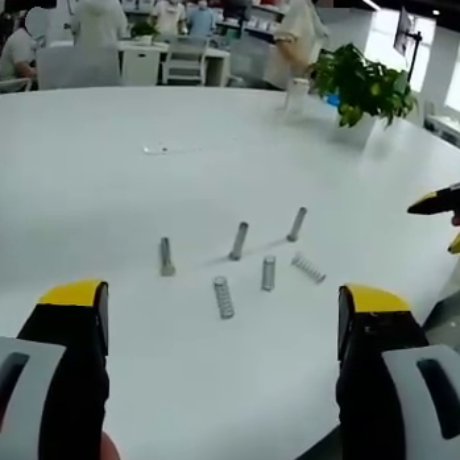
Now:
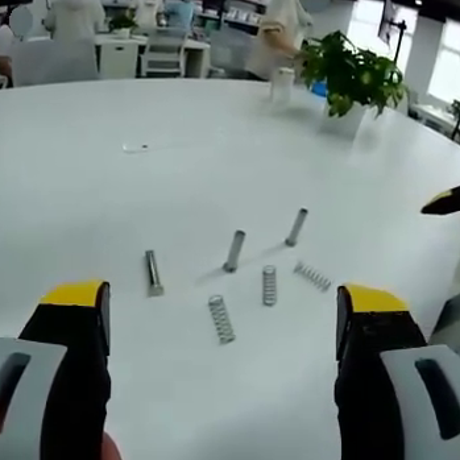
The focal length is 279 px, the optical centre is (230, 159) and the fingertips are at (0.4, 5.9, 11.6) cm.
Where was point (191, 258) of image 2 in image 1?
[200, 245]
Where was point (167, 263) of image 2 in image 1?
[179, 248]
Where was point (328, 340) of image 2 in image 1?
[329, 337]
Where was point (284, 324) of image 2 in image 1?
[280, 308]
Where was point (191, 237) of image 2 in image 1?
[202, 229]
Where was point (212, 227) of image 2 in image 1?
[220, 221]
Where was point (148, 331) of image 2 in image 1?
[157, 308]
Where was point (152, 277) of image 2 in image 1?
[165, 260]
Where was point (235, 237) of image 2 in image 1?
[239, 229]
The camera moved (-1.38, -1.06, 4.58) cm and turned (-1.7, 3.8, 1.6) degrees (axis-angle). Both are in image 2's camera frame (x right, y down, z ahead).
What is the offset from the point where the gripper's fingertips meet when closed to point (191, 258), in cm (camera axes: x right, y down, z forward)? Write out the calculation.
In image 1: (200, 245)
Lens distortion: too large to triangulate
Depth by eye ~ 32.1 cm
Right of the camera ~ -4.6 cm
Down from the camera ~ 12.0 cm
Offset = (right, down, depth) - fingertips = (-4.6, 12.0, 32.1) - (0.4, 5.9, 11.6) = (-5.0, 6.1, 20.5) cm
Would the fingertips close on that exact spot? no
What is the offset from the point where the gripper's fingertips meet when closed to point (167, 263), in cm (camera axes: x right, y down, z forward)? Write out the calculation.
In image 1: (179, 248)
Lens distortion: too large to triangulate
Depth by eye ~ 30.7 cm
Right of the camera ~ -7.4 cm
Down from the camera ~ 12.2 cm
Offset = (right, down, depth) - fingertips = (-7.4, 12.2, 30.7) - (0.4, 5.9, 11.6) = (-7.8, 6.3, 19.1) cm
Would the fingertips close on that exact spot? no
